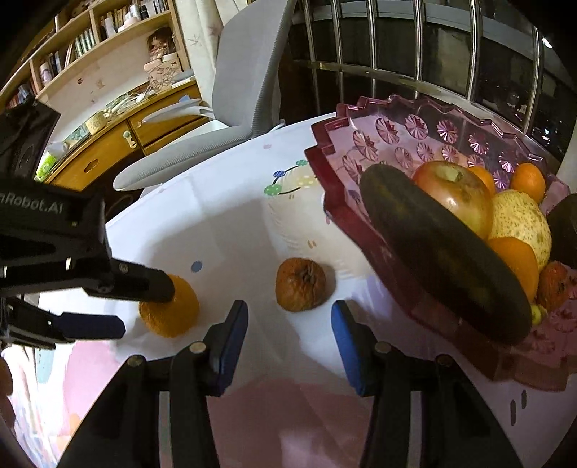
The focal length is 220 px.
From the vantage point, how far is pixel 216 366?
6.9 centimetres

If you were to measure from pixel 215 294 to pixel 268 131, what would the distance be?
0.38 metres

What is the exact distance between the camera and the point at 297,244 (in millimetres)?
164

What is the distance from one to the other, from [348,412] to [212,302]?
112mm

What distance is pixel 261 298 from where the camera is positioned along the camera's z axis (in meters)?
0.14

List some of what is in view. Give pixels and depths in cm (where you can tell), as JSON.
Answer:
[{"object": "pink cut-glass bowl", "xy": [404, 133]}, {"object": "grey chair", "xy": [245, 83], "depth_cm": 38.5}, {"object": "apple", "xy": [454, 194], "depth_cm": 9.0}, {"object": "pale pear", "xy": [523, 220]}, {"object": "wrinkled brownish fruit", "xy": [301, 284], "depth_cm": 11.6}, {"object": "long dark fruit", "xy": [444, 259], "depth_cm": 5.9}]

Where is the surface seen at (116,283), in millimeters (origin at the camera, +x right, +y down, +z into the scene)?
(-76, 16, 75)

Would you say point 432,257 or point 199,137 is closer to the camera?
point 432,257

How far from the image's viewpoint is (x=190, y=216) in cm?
20.2

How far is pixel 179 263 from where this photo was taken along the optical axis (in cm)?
16.8

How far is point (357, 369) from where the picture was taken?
0.07 metres

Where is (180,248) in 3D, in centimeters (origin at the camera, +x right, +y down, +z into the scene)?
(-9.6, 0.1, 17.8)

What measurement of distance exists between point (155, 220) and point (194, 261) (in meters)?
0.09

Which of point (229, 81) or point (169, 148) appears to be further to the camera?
point (229, 81)

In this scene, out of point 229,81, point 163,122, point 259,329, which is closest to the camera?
point 259,329

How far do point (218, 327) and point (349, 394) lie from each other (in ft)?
0.26

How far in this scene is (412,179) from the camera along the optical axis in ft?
0.38

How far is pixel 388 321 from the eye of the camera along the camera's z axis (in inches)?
4.72
